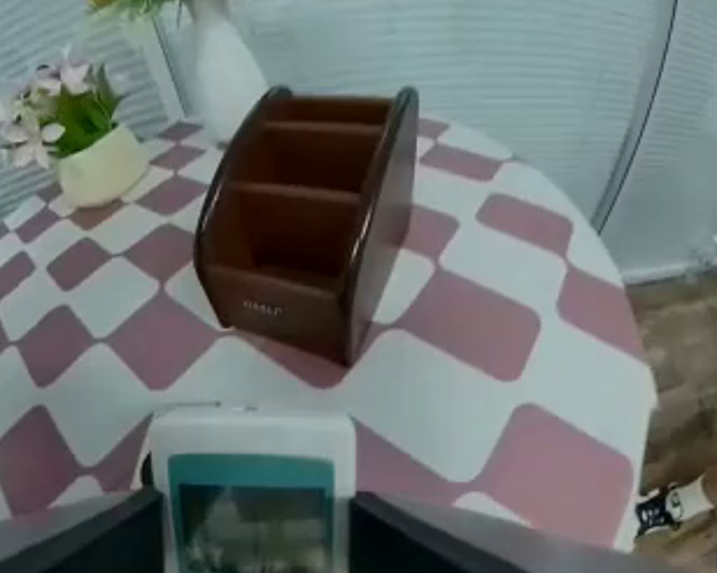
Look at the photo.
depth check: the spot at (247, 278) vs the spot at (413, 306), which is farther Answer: the spot at (413, 306)
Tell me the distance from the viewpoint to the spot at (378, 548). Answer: ~2.8 in
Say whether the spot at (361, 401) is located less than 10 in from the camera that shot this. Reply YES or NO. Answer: YES
